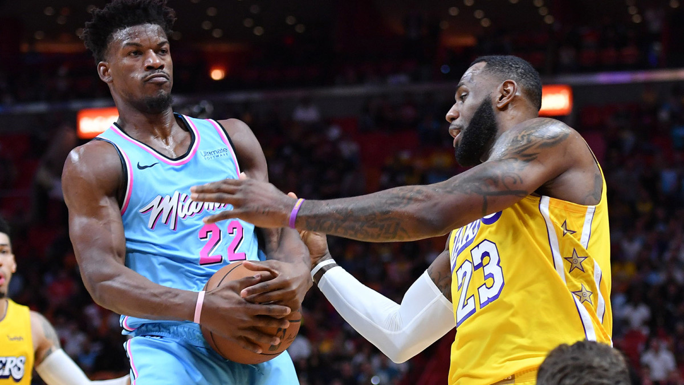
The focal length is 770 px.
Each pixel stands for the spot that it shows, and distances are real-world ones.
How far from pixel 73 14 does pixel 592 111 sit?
15330 millimetres

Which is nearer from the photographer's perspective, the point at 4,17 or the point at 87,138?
the point at 87,138

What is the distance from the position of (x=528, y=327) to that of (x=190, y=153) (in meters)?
1.71

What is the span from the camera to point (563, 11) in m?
21.8

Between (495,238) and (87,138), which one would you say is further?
(87,138)

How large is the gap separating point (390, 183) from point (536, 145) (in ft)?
40.4

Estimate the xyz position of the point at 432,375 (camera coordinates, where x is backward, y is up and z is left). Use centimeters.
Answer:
(-1183, -281, -140)

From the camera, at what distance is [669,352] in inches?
424

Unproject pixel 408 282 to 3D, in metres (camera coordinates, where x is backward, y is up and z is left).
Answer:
(-13.27, -1.55, -1.16)

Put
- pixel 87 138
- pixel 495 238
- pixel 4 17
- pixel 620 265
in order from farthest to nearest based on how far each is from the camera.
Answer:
pixel 4 17
pixel 87 138
pixel 620 265
pixel 495 238

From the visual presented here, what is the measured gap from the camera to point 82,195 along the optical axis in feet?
10.8

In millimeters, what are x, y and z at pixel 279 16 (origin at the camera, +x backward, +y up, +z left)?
(-23938, 5486, 1962)

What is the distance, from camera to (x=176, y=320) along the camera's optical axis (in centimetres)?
316

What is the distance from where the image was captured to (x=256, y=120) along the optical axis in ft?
60.4

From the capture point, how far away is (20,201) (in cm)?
1767

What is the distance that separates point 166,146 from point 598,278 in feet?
6.64

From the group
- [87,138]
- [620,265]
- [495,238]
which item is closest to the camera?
[495,238]

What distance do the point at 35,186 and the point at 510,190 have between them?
1550cm

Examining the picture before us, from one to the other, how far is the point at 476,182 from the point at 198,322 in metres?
1.25

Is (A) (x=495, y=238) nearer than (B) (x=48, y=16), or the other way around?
(A) (x=495, y=238)

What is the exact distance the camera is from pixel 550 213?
10.5ft

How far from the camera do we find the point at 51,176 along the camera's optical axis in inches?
661

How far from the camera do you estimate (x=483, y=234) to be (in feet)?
11.0
